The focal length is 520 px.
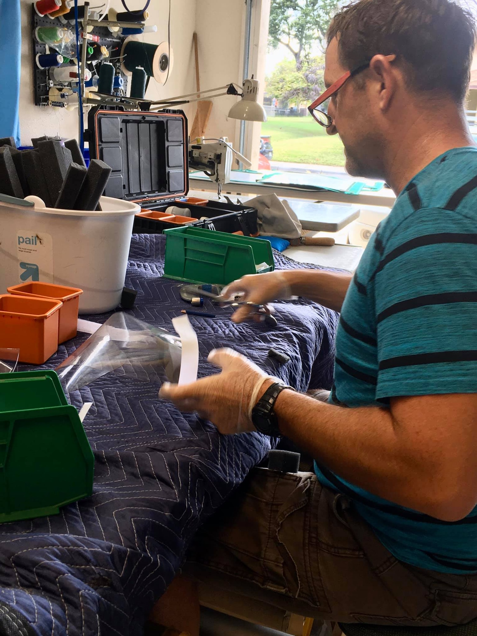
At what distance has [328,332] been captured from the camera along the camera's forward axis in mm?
1348

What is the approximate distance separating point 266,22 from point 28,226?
360 centimetres

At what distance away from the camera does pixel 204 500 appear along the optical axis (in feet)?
2.28

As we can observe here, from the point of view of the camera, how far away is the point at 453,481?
57 centimetres

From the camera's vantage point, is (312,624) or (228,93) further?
(228,93)

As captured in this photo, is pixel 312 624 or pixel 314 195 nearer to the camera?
pixel 312 624

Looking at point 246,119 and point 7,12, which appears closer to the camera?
point 7,12

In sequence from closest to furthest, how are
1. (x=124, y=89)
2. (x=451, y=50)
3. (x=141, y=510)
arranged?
(x=141, y=510) < (x=451, y=50) < (x=124, y=89)

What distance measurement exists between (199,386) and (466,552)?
0.45 metres

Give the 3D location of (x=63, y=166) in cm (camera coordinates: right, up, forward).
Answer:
(-35, 31, 105)

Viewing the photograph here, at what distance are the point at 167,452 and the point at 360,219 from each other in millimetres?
2778

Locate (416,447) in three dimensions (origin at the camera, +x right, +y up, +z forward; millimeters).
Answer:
(195, -142, 570)

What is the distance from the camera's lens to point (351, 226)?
295 cm

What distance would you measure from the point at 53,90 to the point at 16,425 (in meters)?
2.28

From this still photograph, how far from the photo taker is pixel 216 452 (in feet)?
2.42

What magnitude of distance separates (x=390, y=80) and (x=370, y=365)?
15.9 inches

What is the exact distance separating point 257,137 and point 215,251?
3087mm

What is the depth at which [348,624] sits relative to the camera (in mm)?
840

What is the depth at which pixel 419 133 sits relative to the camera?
0.73 metres

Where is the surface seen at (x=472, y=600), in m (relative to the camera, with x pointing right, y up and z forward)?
(0.34, -0.41, 0.76)

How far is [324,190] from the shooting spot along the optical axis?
2.78 m

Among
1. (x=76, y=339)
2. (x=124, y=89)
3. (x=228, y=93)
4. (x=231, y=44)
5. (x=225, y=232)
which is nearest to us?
(x=76, y=339)

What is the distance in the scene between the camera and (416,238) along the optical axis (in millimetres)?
595
